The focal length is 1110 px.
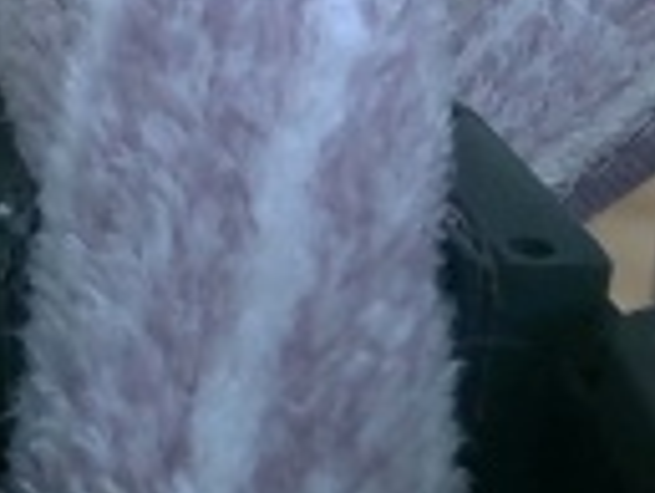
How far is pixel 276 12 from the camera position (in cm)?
7.6

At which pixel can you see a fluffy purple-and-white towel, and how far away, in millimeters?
(256,155), 74 millimeters

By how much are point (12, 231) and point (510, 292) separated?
0.034 metres

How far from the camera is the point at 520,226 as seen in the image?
0.267ft

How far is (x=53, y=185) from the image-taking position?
0.076m

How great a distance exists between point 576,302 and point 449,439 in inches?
0.50

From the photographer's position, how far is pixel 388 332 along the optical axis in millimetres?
75

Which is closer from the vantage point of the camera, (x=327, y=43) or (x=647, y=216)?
(x=327, y=43)

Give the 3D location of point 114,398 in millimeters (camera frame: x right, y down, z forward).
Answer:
(-14, 10, 71)

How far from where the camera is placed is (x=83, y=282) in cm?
7.3

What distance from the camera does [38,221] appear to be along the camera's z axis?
78mm

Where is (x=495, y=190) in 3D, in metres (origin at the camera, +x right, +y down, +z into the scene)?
(0.012, -0.004, 0.085)

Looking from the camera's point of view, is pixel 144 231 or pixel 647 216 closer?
pixel 144 231

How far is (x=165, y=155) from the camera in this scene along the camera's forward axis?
7.4cm

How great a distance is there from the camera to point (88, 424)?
0.071 meters
